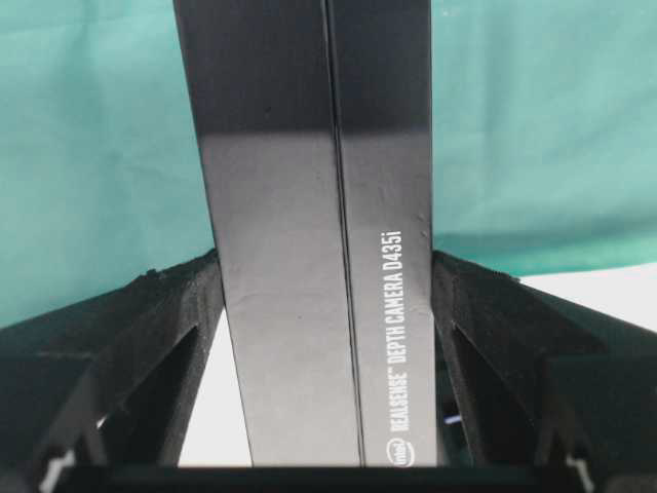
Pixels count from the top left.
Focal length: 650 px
From the spot at x=503, y=390, how far is the white sheet at pixel x=216, y=411? Answer in centimetres.
Answer: Roughly 47.0cm.
what is distance of the spot at x=474, y=402 to the camera
Answer in centimetres.
Answer: The spot at x=474, y=402 sits about 13.0cm away.
please estimate depth for the white sheet at pixel x=216, y=411
Answer in centimetres.
Answer: Looks like 56.8cm.
depth of the spot at x=76, y=432
Answer in centimetres.
Answer: Somewhere near 9.2cm.
I'd like the distance from the camera to the spot at x=503, y=390. Answer in centimetres.
Answer: Maybe 13.0cm.
Next: depth of the spot at x=130, y=27 minus depth of the spot at x=304, y=117. Answer in centimetres.
Answer: The spot at x=130, y=27 is farther by 27.4cm.
